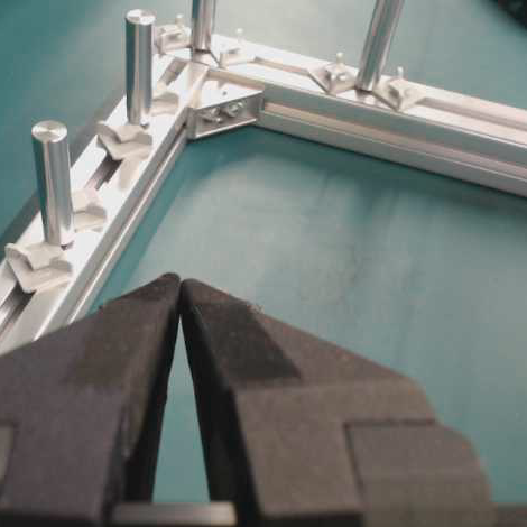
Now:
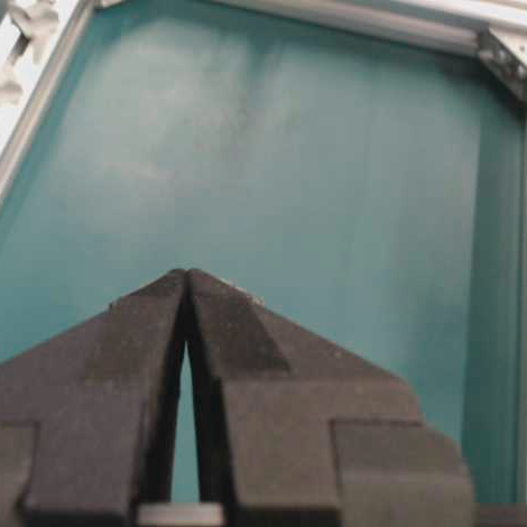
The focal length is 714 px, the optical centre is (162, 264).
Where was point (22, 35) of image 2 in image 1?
[110, 158]
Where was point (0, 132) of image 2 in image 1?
[76, 259]
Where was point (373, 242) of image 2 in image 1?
[523, 429]
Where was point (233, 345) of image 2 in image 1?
on the gripper
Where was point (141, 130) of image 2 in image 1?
[236, 272]
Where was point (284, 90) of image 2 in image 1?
[399, 241]
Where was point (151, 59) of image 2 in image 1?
[248, 197]
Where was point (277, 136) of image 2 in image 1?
[395, 291]
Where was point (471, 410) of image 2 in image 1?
out of view
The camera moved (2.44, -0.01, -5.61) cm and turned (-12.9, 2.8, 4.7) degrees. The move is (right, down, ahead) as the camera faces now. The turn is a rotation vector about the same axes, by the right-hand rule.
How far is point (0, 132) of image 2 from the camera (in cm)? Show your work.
Match in image 1: (76, 259)
Lens distortion: small
Without the rotation = (76, 259) rotated by (12.9, -2.8, -4.7) degrees = (31, 104)
Parallax in x = 31 - 0 = 31 px
Pixels from centre = 31 - 162 = -131 px
Depth = (focal length × move right - pixels from centre × move ahead) / parallax = (714 × 2.44 - (-131) × (-5.61)) / 31 = (1742.16 - 734.91) / 31 = 1007.25 / 31 = 32.5 cm
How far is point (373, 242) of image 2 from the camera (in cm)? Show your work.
Match in image 1: (523, 429)
Lens distortion: small
Without the rotation = (523, 429) rotated by (12.9, -2.8, -4.7) degrees = (478, 237)
Parallax in x = 478 - 373 = 105 px
Pixels from centre = 478 - 162 = 316 px
Depth = (focal length × move right - pixels from centre × move ahead) / parallax = (714 × 2.44 - 316 × (-5.61)) / 105 = (1742.16 - (-1772.76)) / 105 = 3514.92 / 105 = 33.5 cm
